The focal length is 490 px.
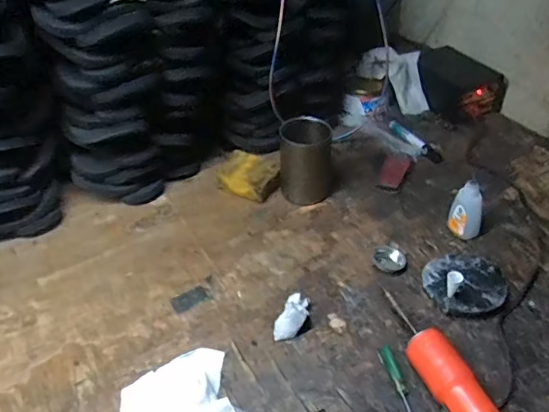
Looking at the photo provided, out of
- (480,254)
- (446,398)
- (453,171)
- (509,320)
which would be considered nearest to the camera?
(446,398)

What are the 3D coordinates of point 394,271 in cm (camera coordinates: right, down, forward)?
(15.6, 8.5, 62.7)

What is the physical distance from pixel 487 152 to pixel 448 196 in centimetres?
15.4

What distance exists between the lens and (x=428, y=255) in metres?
0.647

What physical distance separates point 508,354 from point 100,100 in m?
0.596

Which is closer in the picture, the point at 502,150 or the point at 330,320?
the point at 330,320

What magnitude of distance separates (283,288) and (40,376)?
289 millimetres

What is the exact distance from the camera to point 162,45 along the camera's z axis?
64.0 cm

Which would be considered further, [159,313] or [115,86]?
[115,86]

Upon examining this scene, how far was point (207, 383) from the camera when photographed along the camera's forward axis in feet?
1.645

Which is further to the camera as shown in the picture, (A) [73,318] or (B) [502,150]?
(B) [502,150]

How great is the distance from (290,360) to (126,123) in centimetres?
39.9

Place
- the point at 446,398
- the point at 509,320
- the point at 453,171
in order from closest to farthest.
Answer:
the point at 446,398 → the point at 509,320 → the point at 453,171

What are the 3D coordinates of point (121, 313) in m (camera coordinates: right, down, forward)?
(-0.187, 0.132, 0.603)

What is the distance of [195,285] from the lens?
0.630m

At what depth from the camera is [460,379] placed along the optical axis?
467 mm

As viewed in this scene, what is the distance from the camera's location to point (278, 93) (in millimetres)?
758

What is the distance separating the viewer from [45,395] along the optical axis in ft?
1.708

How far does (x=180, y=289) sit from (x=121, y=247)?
12.3 cm

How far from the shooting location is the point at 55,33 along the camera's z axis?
0.599 m

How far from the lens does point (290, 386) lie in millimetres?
517

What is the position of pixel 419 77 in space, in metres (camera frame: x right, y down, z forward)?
(0.285, -0.253, 0.949)

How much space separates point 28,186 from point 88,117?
141 mm
